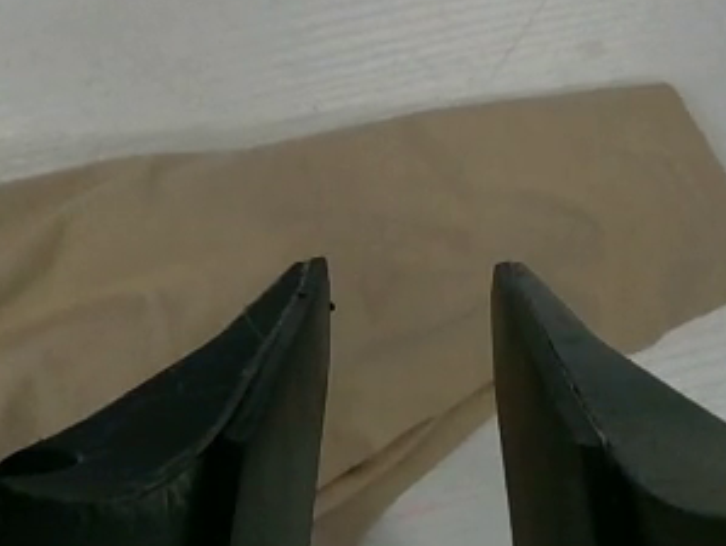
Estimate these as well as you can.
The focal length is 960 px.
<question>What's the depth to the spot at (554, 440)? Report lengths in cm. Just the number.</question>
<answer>8.8</answer>
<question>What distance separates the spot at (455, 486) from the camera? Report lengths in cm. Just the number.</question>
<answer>30.7</answer>
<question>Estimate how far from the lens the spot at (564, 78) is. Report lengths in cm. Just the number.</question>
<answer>29.1</answer>
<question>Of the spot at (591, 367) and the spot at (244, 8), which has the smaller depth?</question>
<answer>spot at (591, 367)</answer>
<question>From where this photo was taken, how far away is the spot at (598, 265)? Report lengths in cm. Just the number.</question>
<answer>29.7</answer>
